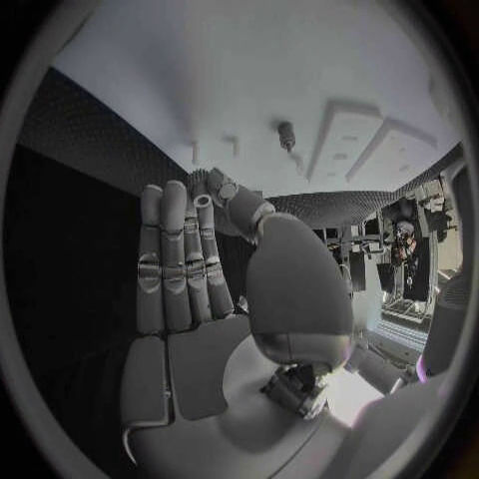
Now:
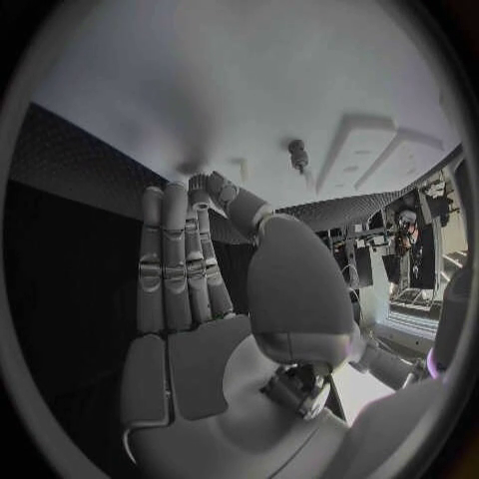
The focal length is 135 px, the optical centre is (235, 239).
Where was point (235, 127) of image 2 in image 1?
[227, 105]
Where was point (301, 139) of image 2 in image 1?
[290, 121]
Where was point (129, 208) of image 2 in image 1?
[127, 182]
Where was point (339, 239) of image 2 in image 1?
[335, 242]
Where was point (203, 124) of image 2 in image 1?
[199, 100]
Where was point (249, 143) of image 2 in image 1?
[241, 121]
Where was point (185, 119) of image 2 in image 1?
[183, 95]
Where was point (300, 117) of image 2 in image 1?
[287, 99]
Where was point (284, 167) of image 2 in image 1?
[275, 150]
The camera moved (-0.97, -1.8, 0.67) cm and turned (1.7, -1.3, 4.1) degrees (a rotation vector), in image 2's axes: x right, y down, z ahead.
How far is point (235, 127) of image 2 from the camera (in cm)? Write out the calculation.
Match in image 1: (227, 105)
Lens distortion: too large to triangulate
Estimated depth: about 8.1 cm
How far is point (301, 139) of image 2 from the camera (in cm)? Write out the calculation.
Match in image 1: (290, 121)
Lens distortion: too large to triangulate
Estimated depth: about 9.0 cm
